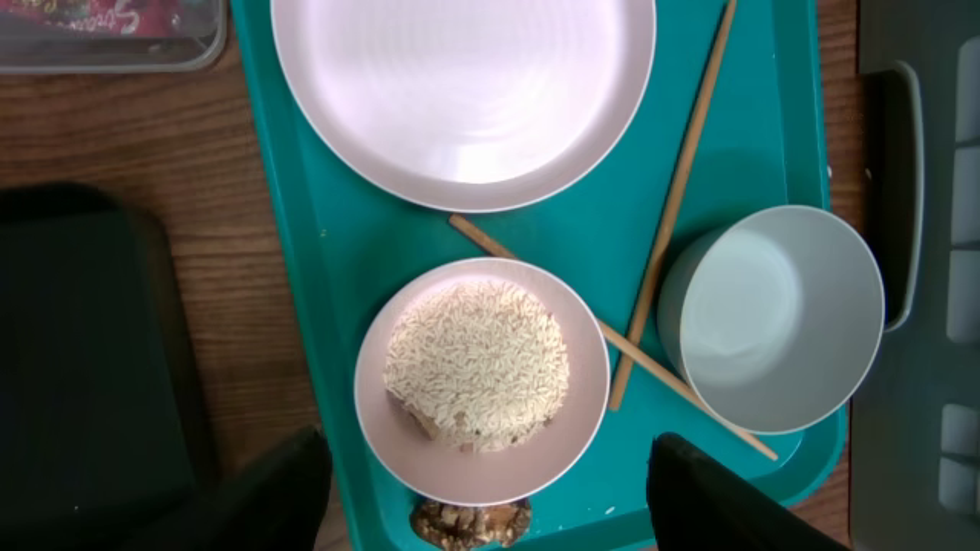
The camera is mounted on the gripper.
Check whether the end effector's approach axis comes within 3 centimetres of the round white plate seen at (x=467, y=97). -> No
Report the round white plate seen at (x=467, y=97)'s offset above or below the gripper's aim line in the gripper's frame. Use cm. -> up: 4
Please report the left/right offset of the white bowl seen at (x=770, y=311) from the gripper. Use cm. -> right: 17
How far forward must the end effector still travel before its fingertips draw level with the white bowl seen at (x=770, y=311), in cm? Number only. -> 19
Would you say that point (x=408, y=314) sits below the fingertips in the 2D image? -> No
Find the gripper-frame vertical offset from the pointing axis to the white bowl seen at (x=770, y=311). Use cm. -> down: 8
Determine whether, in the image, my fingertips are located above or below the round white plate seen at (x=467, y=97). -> Below
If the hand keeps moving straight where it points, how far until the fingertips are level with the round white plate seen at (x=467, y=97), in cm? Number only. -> 20
